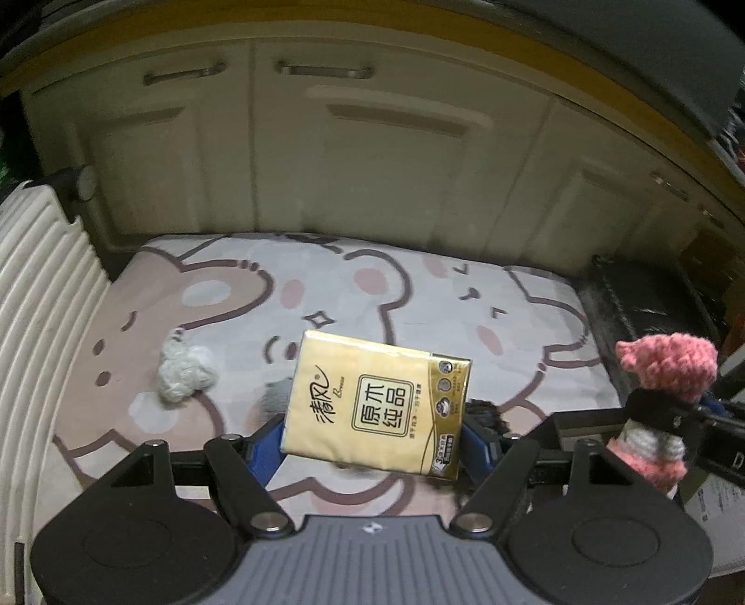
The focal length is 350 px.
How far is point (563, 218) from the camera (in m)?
0.451
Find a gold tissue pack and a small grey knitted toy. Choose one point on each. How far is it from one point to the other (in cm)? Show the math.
Gold tissue pack: at (378, 404), depth: about 13.1 cm
Small grey knitted toy: at (277, 396), depth: about 29.1 cm
Offset across the image: about 8.8 cm
Depth offset = 29.1 - 13.1 = 16.0 cm
Distance = sqrt(offset across the image^2 + depth offset^2) = sqrt(8.8^2 + 16.0^2) = 18.3 cm
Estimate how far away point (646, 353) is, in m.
0.140
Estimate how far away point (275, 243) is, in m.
0.462
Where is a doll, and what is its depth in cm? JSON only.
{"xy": [664, 386], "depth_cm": 12.9}
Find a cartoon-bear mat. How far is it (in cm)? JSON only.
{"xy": [419, 298], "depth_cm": 45.1}
